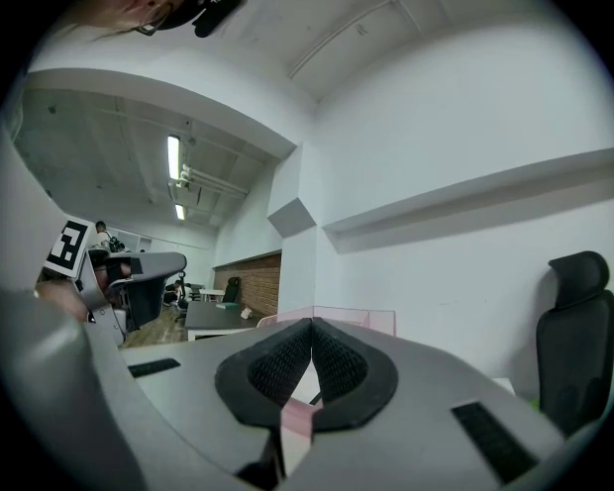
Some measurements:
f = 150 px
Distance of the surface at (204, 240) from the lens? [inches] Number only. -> 209.5
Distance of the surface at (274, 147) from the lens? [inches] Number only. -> 41.7
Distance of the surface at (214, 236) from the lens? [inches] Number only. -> 219.7
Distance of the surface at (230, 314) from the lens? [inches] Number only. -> 55.7
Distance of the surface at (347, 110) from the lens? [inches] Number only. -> 37.0
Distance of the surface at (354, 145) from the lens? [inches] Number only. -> 32.2
